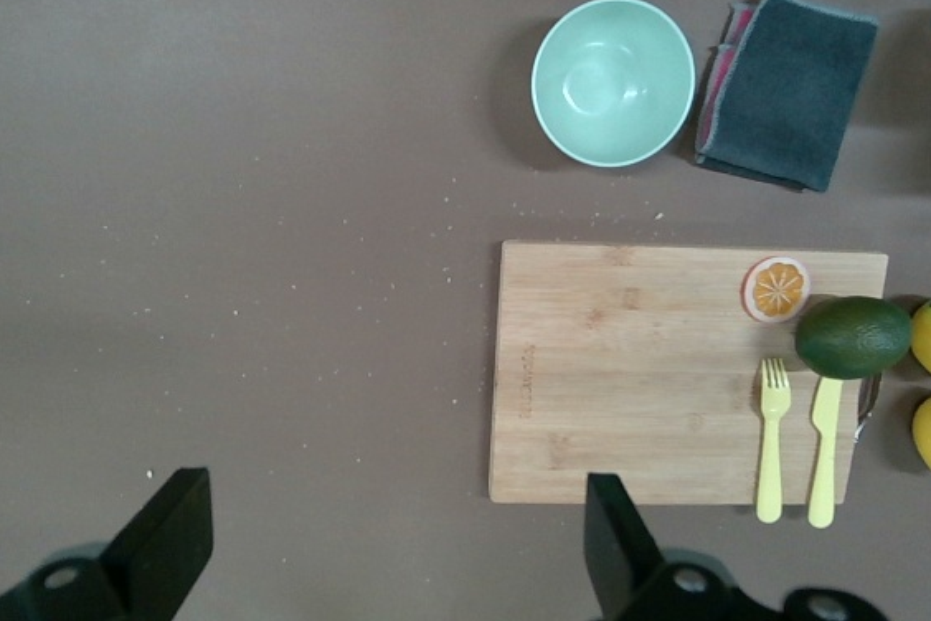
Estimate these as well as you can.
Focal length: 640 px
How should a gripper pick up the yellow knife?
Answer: Gently, by its handle
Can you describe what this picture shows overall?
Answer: A gripper looks down on a few kitchen things, mostly gathered on the right. A wooden cutting board holds a citrus slice, a dark green fruit and a yellow fork and knife, with a pale green bowl and a folded cloth beyond it. Parts of two yellow fruits show at the right edge, and small crumbs are scattered about.
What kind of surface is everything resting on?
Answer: Everything rests on a plain, greyish-brown flat surface.
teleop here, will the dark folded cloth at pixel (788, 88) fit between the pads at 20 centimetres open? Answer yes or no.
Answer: Yes
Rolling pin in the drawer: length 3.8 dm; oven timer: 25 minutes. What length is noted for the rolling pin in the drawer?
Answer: The rolling pin's length is noted as 3.8 dm.
